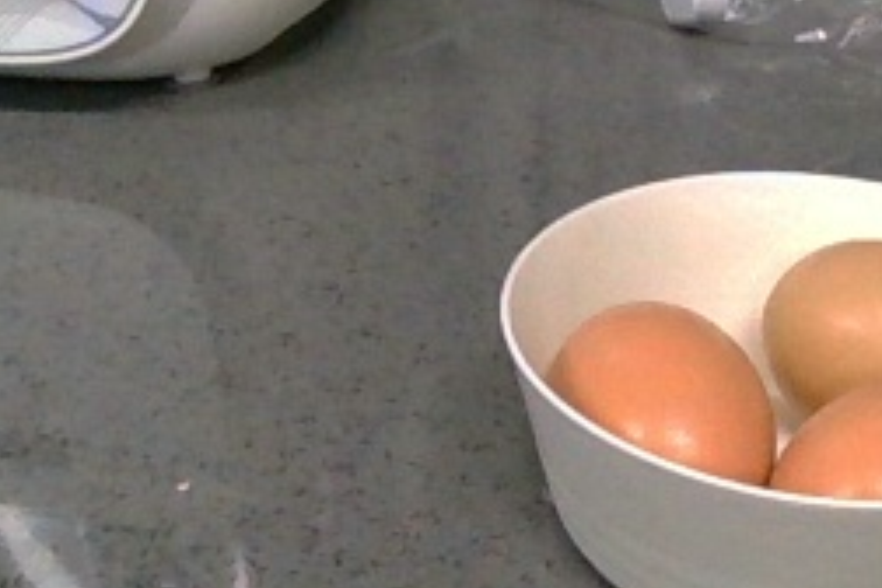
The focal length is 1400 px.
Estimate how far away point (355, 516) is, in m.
0.280
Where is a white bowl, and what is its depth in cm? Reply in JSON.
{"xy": [743, 568], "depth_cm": 22.7}
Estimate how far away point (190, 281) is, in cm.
36.4
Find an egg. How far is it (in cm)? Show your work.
Location: (659, 376)
Edges: (575, 329), (774, 439)
Size in pixels = √((774 - 575)² + (439 - 329)²) = 227 px
Real size ≈ 4.4 cm
Distance from the camera = focal length × real size / size in pixels = 1400 × 4.4 / 227 = 27.1 cm
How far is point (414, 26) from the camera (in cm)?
54.1
